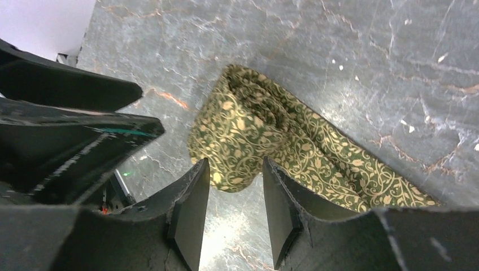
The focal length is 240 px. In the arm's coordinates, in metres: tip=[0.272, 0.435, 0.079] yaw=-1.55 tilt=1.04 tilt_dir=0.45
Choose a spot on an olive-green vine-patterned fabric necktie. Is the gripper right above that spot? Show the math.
Olive-green vine-patterned fabric necktie: at (255, 123)
Going straight down, the gripper lands at: (242, 162)
Offset right in the image ≈ 0.013 m
Offset up in the image ≈ 0.024 m
Image right, in the arm's axes = (cos(yaw), sin(yaw)) = (cos(-1.55), sin(-1.55)) = (0.021, -1.000)
Image up, in the arm's axes = (-sin(yaw), cos(yaw)) = (1.000, 0.021)
Move = offset right × image right + offset up × image up = 0.013 × (0.021, -1.000) + 0.024 × (1.000, 0.021) = (0.024, -0.012) m
New position = tip + move = (0.272, 0.435) + (0.024, -0.012) = (0.296, 0.423) m
Length of the move = √(0.024² + (-0.012)²) = 0.027 m
Lined up (within 0.02 m)? 0.027 ≥ 0.02, so no
